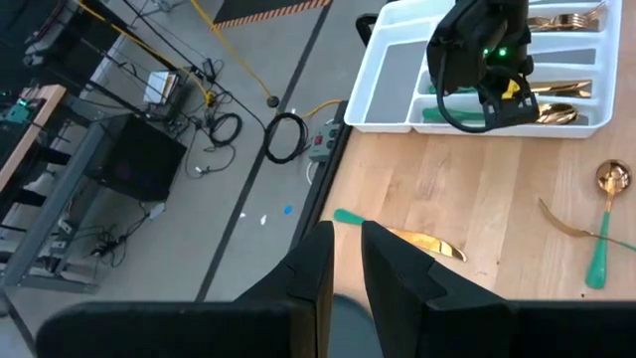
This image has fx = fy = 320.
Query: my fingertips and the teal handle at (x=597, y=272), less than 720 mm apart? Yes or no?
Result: Yes
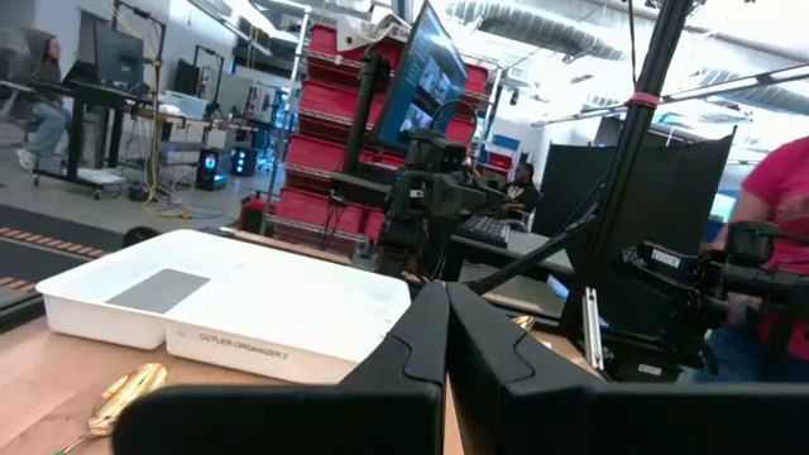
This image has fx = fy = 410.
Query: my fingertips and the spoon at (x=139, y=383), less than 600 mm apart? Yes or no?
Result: Yes
